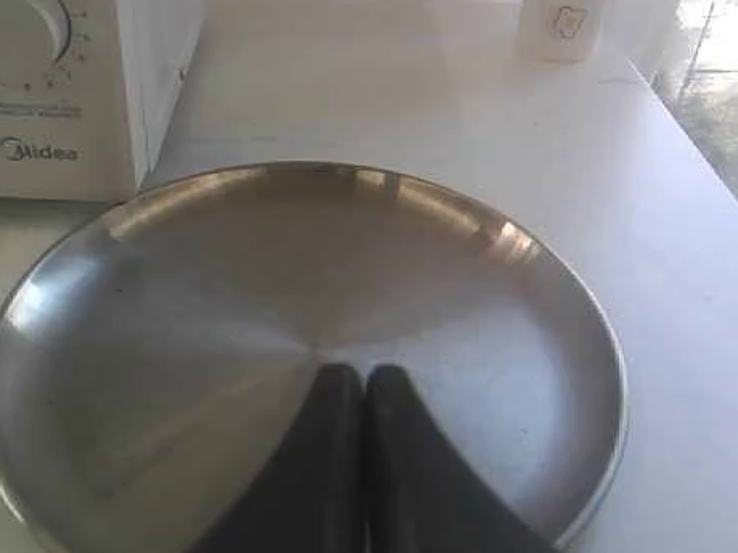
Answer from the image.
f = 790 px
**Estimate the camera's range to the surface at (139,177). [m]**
0.391 m

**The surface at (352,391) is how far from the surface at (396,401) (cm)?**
0.7 cm

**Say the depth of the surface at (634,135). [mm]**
536 mm

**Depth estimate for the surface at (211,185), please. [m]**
0.389 m

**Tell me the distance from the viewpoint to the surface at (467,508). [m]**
0.082 m

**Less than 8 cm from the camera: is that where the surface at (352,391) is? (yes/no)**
no

